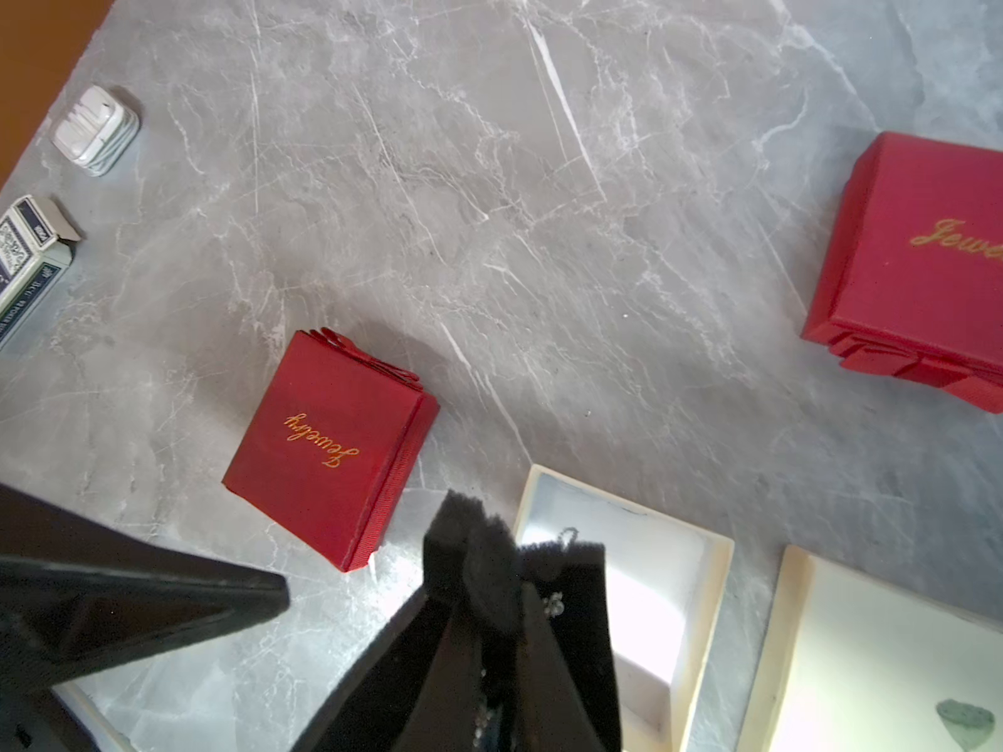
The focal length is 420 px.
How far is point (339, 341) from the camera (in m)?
0.224
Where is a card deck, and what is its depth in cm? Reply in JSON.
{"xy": [0, 281], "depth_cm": 31.5}
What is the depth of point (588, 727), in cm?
6.0
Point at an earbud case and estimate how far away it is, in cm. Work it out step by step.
Pixel: (98, 130)
Edges: (71, 162), (121, 99)
Size in the image = √((121 - 71)² + (162 - 99)²) = 80 px
Real size ≈ 6.1 cm
Depth = focal length · real size / size in the image = 420 · 6.1 / 80 = 32.0 cm
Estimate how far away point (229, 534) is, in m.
0.252
